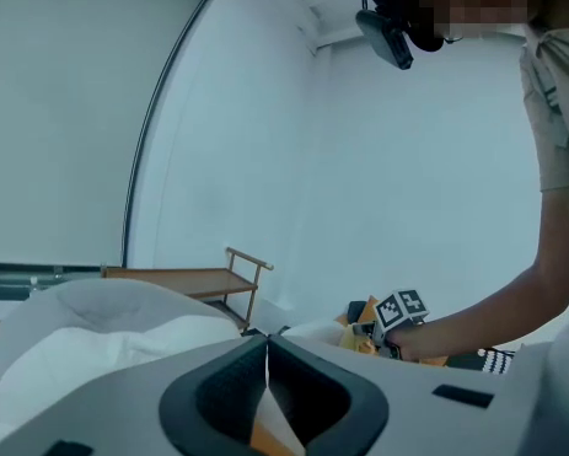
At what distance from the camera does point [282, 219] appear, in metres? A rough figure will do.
From the lens, point [282, 219] is about 1.43 metres away.
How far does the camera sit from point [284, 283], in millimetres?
From the viewpoint of this photo, point [284, 283] is 1478 millimetres away.
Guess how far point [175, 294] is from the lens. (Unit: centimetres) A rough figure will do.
Point [175, 294] is at a depth of 40 centimetres.
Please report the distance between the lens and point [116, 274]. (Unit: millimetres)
The z-distance from the camera to point [116, 274] is 598 millimetres.
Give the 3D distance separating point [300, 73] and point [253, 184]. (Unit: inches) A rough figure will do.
The estimated distance from point [253, 184] to point [300, 73] is 44 inches.
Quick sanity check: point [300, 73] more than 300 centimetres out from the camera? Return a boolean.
false
